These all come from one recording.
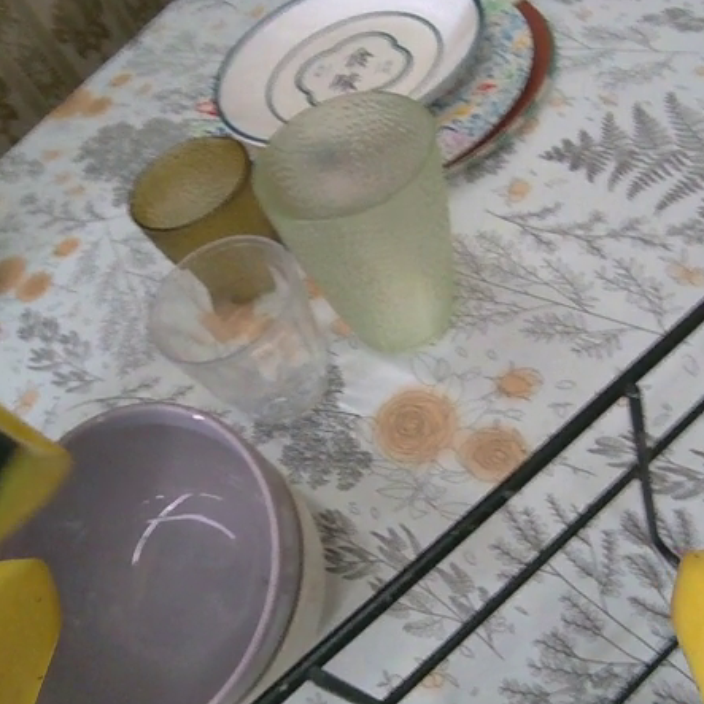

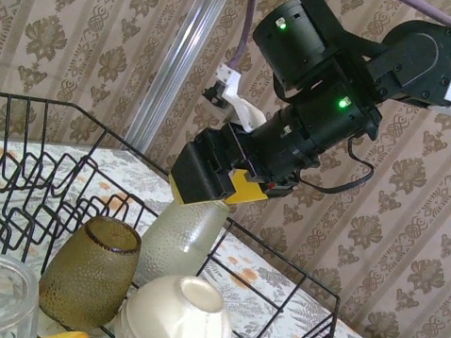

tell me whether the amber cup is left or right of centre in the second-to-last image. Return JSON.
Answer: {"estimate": "left"}
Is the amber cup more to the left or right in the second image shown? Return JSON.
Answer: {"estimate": "left"}
